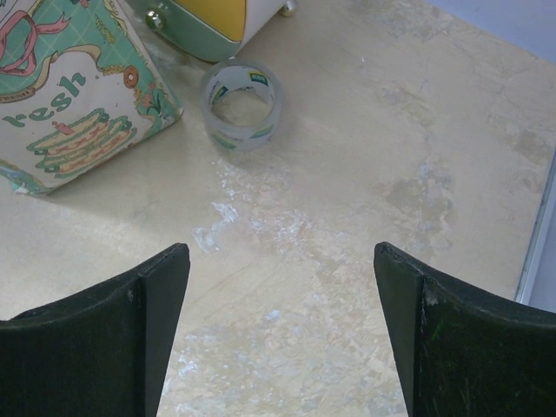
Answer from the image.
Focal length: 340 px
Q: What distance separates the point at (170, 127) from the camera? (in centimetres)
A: 41.1 centimetres, roughly.
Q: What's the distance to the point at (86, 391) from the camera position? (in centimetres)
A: Somewhere near 7.4 centimetres.
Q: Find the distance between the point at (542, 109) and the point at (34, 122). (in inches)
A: I get 23.5 inches.
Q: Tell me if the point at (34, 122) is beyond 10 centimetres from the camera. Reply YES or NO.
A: YES
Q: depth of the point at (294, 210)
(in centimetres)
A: Looks like 40.0 centimetres.
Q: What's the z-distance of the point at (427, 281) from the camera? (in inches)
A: 3.8 inches, roughly.
